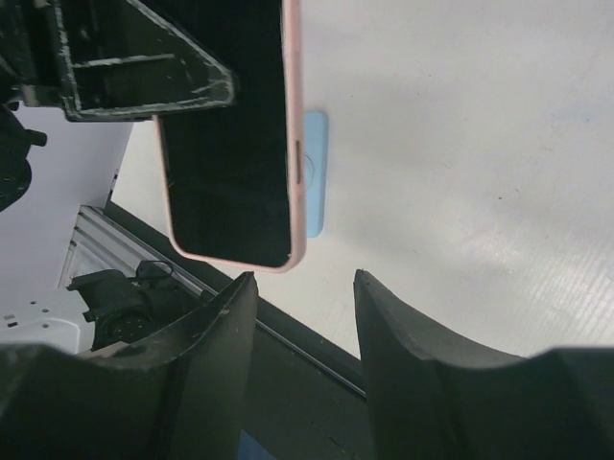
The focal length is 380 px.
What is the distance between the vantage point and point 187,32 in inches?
6.53

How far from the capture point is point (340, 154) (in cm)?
43.5

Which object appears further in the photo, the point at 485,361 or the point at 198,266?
the point at 198,266

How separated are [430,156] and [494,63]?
0.104 metres

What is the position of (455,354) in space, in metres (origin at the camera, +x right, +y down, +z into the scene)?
(0.028, 0.023, 0.070)

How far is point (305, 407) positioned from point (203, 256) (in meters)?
0.308

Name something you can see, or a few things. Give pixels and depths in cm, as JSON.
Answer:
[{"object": "phone", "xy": [230, 144], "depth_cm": 17.7}]

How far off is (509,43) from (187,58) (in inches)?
12.80

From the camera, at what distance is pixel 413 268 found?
0.387 meters

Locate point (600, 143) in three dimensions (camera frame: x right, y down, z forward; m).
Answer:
(0.248, -0.078, 0.314)

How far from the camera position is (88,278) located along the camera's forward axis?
0.441 m

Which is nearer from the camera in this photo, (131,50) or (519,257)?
(131,50)

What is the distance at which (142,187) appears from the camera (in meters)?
0.608

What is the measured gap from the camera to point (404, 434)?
0.247 feet

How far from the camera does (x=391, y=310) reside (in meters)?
0.101

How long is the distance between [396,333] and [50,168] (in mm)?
725

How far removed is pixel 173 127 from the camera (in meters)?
0.189

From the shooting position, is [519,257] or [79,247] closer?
[519,257]
